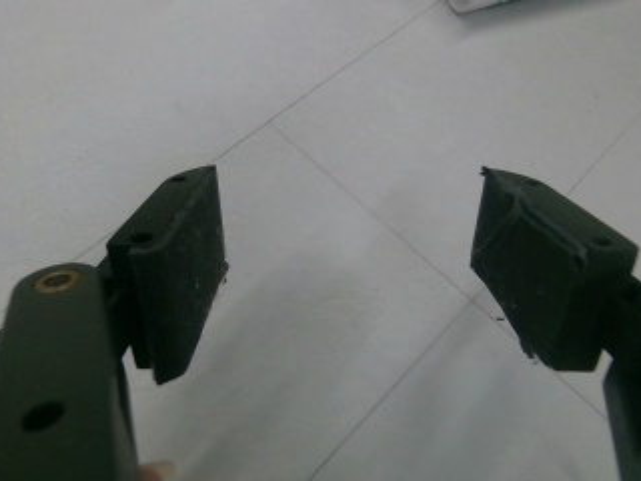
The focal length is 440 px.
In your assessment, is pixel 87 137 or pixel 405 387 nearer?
pixel 405 387

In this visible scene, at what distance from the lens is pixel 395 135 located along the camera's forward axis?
0.509 feet

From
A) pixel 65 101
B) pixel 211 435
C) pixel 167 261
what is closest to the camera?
pixel 167 261

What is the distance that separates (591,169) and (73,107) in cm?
18.7

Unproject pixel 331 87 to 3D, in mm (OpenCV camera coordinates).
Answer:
(4, -58, 165)

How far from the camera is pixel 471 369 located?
4.74 inches

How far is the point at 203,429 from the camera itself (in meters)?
0.113

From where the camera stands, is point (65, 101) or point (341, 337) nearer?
point (341, 337)

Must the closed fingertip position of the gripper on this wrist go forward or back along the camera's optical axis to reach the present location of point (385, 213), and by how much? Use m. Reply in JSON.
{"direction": "forward", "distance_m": 0.034}

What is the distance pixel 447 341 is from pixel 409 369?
1.4cm

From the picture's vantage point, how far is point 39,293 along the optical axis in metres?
0.065

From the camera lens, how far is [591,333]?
68mm

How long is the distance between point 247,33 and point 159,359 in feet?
0.476

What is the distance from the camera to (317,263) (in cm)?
13.4

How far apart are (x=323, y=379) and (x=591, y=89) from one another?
148 mm

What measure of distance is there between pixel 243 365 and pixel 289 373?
13 millimetres

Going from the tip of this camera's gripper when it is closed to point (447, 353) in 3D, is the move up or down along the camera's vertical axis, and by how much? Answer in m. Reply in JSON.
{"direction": "down", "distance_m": 0.036}

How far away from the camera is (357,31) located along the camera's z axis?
17.8 centimetres

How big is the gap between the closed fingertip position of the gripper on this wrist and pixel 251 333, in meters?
0.043

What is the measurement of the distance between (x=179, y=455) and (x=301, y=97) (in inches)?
4.87

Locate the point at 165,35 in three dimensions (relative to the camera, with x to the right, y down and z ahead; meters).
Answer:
(-0.063, -0.083, 0.176)

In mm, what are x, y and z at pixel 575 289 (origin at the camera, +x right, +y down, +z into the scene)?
(37, 7, 63)

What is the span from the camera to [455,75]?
16.8 centimetres

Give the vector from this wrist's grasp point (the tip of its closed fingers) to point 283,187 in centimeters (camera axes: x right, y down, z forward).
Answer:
(-1.7, -1.3, 3.8)

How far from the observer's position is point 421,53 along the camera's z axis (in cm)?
17.3

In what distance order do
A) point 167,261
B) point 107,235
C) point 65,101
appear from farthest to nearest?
point 65,101 → point 107,235 → point 167,261

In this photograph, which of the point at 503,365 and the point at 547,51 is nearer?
the point at 503,365
